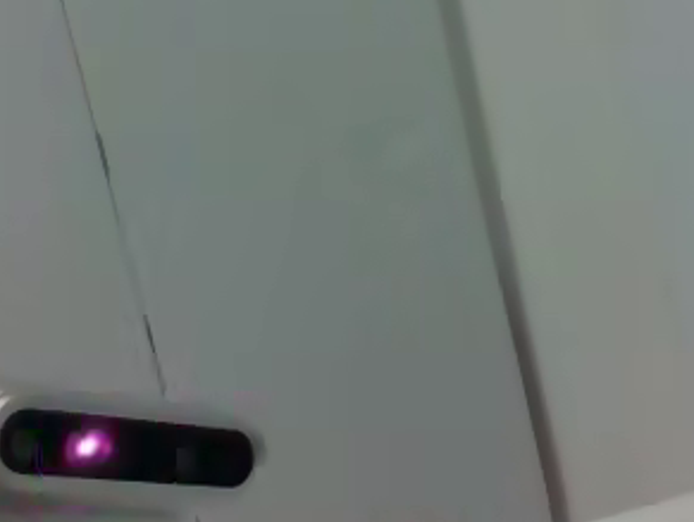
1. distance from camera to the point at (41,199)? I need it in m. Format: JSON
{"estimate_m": 1.298}
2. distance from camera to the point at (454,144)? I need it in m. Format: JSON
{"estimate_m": 1.312}
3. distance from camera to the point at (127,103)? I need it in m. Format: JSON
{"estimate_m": 1.290}
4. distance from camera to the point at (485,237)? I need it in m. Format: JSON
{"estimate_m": 1.321}
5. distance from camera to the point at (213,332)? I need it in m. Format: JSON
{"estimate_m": 1.323}
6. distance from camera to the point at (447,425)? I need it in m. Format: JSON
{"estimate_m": 1.347}
